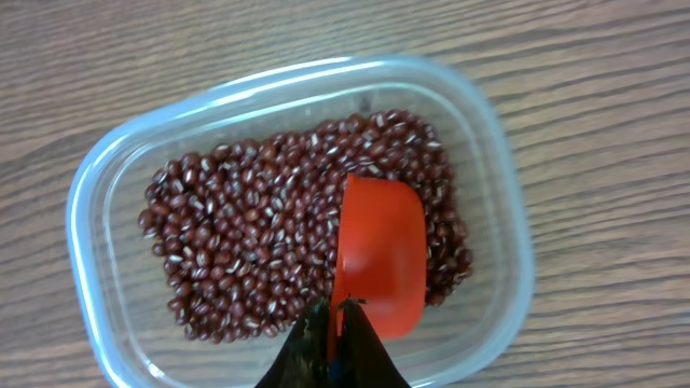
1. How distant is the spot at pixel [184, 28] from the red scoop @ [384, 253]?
Somewhere around 6.7 inches.
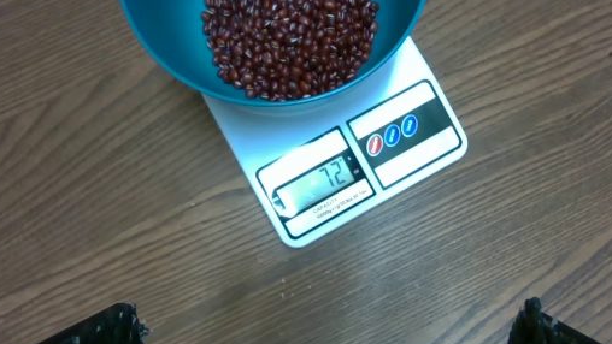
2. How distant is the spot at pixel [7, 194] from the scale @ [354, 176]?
Somewhere around 10.3 inches.
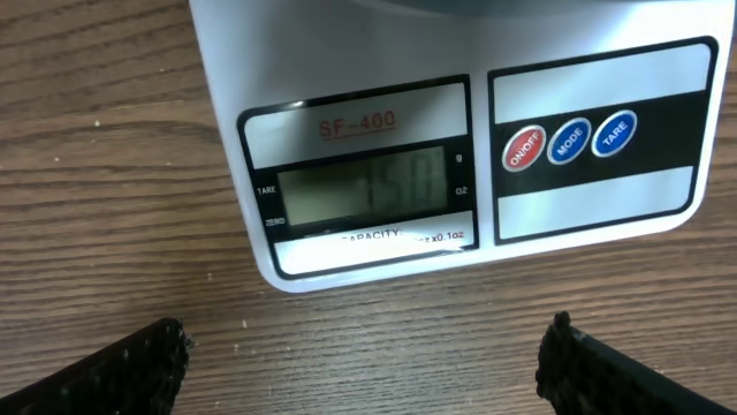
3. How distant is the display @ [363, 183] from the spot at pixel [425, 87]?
Somewhere around 1.3 inches.
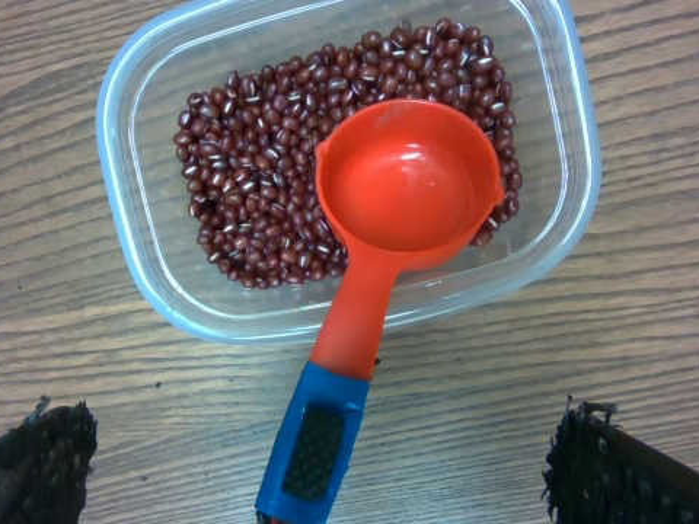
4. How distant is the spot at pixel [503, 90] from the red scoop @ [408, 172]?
Somewhere around 1.8 inches.
